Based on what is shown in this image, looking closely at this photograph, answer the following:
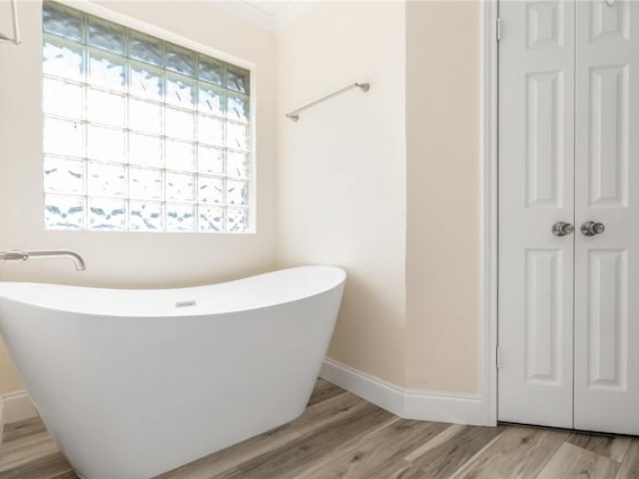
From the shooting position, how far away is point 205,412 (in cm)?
122

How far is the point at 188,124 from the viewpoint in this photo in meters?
2.22

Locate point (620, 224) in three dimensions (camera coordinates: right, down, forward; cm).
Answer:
(125, -6, 145)

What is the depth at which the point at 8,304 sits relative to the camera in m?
0.98

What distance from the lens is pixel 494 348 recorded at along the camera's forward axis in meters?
1.56

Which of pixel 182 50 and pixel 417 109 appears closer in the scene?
pixel 417 109

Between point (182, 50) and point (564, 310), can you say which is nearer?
point (564, 310)

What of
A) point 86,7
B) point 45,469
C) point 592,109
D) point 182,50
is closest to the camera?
point 45,469

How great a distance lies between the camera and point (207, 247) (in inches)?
86.0

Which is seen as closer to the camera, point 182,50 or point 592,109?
point 592,109

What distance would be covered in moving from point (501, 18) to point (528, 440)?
6.02 ft

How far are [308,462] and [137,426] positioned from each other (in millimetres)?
638

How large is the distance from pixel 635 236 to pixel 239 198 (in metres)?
2.18

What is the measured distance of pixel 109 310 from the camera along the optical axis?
5.41 ft

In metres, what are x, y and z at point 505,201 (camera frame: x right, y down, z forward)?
(0.84, -0.17, 1.56)

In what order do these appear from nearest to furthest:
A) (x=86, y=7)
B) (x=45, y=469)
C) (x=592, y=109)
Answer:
(x=45, y=469) < (x=592, y=109) < (x=86, y=7)

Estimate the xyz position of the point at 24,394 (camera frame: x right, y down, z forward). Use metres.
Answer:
(-1.39, 0.72, 1.56)

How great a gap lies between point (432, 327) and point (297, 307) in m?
0.69

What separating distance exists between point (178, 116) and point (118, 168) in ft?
1.66

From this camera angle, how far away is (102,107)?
1897 mm

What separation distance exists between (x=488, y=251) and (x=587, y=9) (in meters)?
1.09

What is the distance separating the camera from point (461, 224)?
1601 mm

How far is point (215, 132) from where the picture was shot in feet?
7.72
